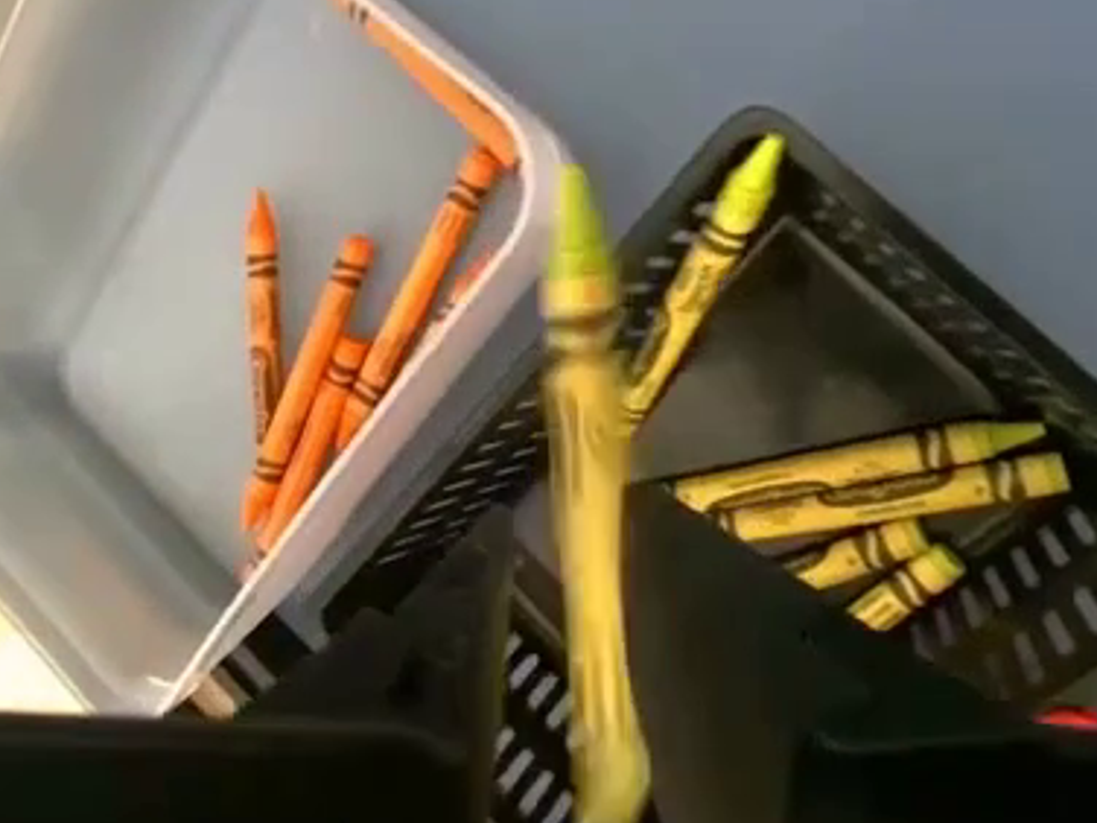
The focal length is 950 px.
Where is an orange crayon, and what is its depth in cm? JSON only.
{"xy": [357, 249], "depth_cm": 25.1}
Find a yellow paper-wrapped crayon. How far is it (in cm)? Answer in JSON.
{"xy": [958, 445], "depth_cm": 19.7}
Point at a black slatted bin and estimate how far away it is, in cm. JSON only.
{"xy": [856, 345], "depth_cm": 21.0}
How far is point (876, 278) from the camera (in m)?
0.199
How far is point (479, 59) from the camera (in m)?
0.237
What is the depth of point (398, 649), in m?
0.066
